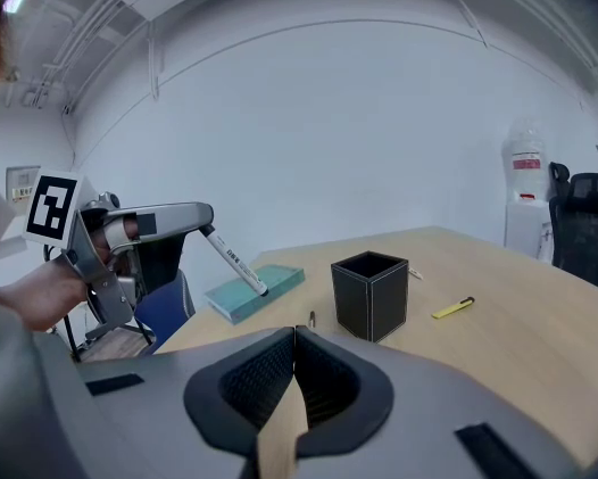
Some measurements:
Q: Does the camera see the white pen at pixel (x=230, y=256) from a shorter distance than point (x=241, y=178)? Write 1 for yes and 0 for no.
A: 1
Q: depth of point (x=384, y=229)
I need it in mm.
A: about 876 millimeters
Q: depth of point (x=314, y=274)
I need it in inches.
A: about 21.0 inches
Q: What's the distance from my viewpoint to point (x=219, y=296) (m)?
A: about 0.406 meters
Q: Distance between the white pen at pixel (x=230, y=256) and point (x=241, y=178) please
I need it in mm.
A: about 849 millimeters
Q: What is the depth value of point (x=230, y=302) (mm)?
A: about 369 millimeters
